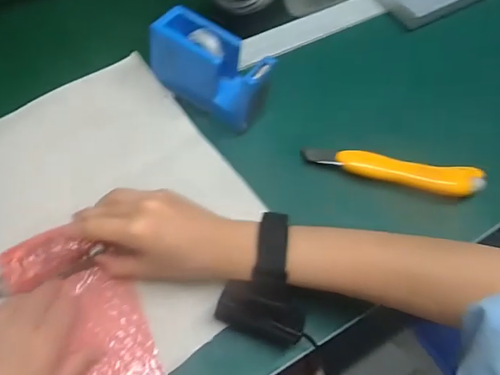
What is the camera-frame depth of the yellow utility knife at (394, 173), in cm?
43.7
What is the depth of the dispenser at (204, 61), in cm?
46.0
